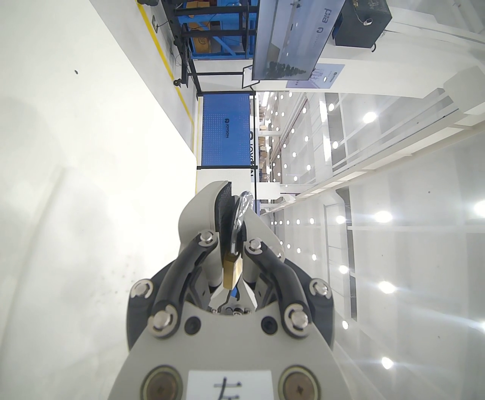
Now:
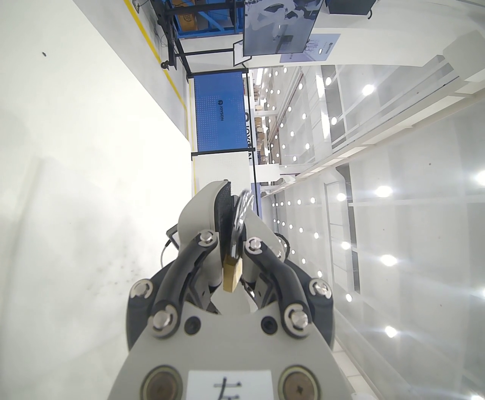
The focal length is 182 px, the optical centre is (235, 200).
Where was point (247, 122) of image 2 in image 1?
[251, 141]
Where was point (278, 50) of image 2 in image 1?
[285, 76]
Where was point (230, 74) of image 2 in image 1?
[238, 95]
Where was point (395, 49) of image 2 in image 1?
[396, 80]
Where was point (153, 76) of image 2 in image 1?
[166, 92]
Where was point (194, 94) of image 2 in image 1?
[202, 111]
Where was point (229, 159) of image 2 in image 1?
[232, 175]
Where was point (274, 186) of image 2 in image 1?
[274, 205]
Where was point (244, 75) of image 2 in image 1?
[251, 96]
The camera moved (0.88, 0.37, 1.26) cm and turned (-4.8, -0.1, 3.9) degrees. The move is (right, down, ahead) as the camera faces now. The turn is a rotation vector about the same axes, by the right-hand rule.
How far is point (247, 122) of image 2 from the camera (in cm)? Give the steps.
In image 1: (251, 141)
Lens distortion: small
Without the rotation = (251, 141) rotated by (4.8, 0.1, -3.9) degrees = (247, 123)
Disparity in y = 123 - 122 = 1 px, too small to triangulate
Depth by eye ~ 316.8 cm
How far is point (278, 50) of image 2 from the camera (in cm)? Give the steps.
In image 1: (285, 76)
Lens distortion: too large to triangulate
Depth by eye ~ 223.5 cm
